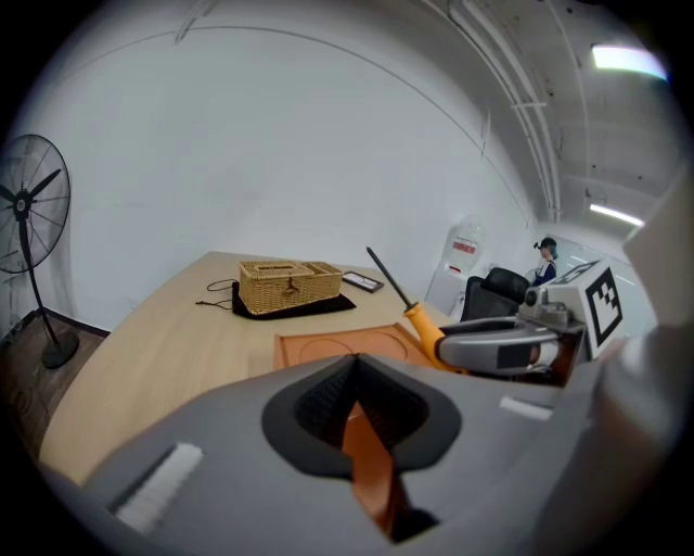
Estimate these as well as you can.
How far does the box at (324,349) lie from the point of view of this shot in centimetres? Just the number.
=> 23.1
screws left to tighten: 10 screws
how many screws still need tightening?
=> 10 screws
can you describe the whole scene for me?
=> it's a room with white walls and a light wood table, seen past a grey gripper up close. on the table there's a wicker basket on a black cloth and an orange-brown tray, and another gripper is by a screwdriver on the right. a black standing fan is on the left, and a person in a dark cap is in the background on the right.
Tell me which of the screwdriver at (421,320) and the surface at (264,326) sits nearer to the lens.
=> screwdriver at (421,320)
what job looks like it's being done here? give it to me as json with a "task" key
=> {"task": "handling a screwdriver with grippers at a table"}
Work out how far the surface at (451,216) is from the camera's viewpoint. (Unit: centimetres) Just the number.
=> 122.2
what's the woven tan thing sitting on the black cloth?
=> it's a wicker basket with a lid.
